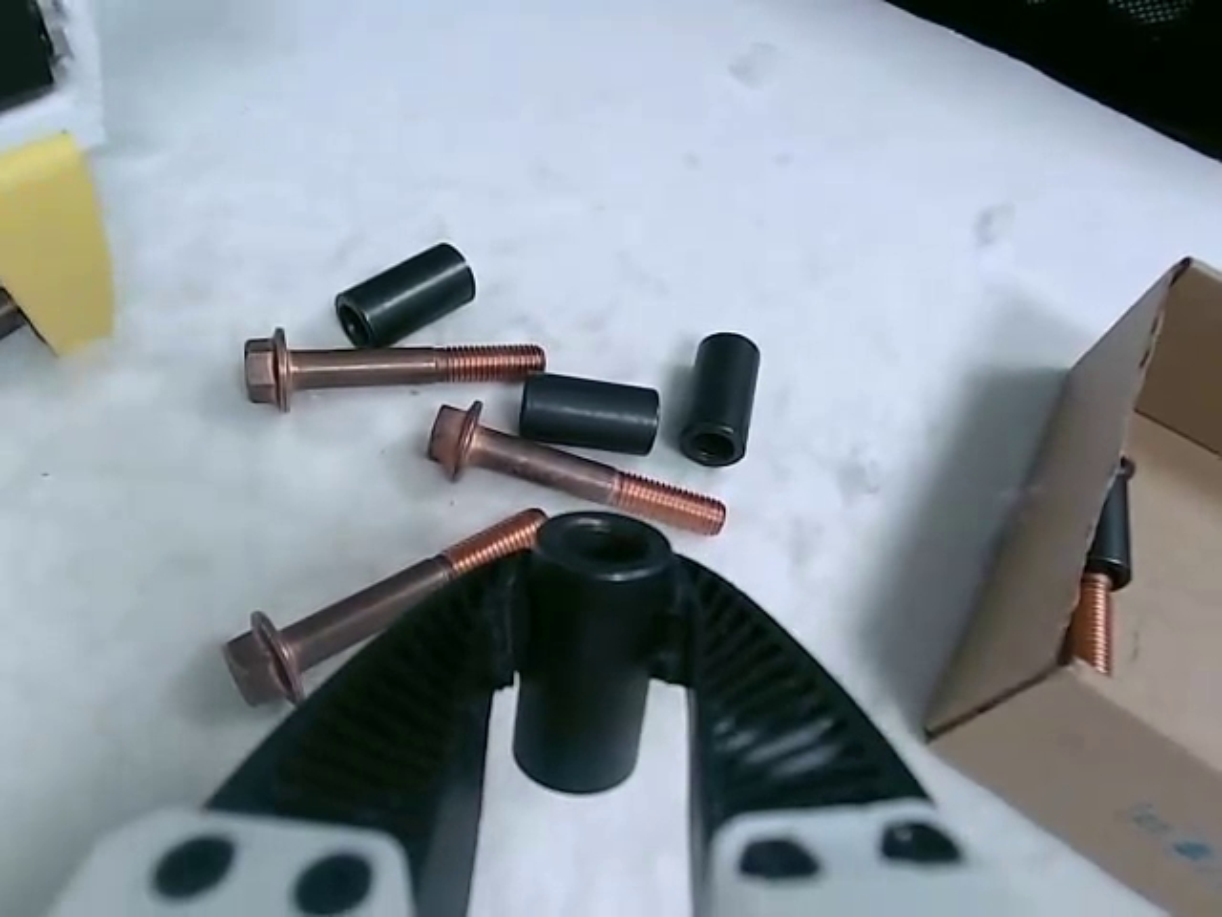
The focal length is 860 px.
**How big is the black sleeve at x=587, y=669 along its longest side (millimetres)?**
43 mm

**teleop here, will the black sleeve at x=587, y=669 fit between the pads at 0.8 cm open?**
no

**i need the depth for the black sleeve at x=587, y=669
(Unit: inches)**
4.8 in

